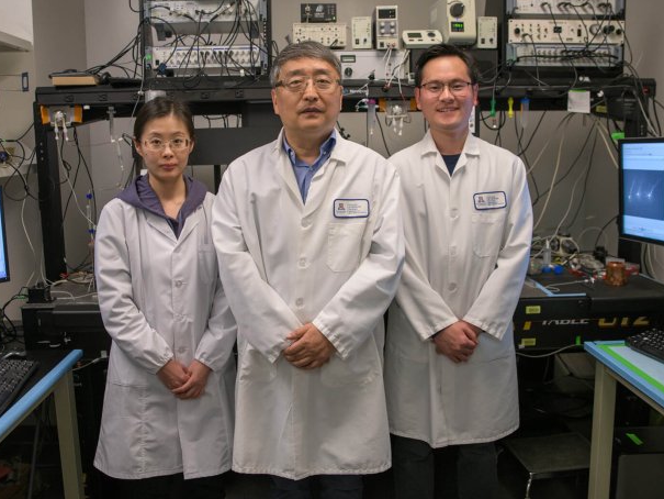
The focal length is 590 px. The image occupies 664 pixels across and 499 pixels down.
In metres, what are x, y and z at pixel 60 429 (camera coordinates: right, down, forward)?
(-0.85, 0.57, 1.84)

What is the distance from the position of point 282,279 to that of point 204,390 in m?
0.42

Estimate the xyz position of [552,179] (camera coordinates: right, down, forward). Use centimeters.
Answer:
(123, -39, 333)

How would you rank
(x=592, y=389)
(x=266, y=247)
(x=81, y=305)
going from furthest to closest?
(x=592, y=389) → (x=81, y=305) → (x=266, y=247)

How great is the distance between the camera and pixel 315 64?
4.93 feet

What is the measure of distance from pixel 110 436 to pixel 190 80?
4.54 feet

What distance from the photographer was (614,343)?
6.04 ft

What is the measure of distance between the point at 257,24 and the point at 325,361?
1507 millimetres

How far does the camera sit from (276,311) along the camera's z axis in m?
1.48

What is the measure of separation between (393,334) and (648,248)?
156 centimetres

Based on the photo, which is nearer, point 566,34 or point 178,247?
point 178,247

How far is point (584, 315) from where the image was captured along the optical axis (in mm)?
2101

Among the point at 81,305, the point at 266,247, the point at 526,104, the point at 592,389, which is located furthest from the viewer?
the point at 592,389

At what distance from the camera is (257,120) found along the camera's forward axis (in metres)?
2.43

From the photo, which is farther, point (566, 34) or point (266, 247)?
point (566, 34)

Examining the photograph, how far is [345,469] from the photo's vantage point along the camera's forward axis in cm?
157

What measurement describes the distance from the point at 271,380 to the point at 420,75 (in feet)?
3.23

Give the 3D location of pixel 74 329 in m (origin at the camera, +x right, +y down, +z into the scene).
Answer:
(-0.89, 0.27, 2.01)

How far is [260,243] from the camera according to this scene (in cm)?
157

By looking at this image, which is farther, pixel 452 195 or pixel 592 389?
pixel 592 389

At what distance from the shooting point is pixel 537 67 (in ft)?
8.28

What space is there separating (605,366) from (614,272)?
0.54m

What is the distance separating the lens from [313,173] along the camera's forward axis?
5.23 ft
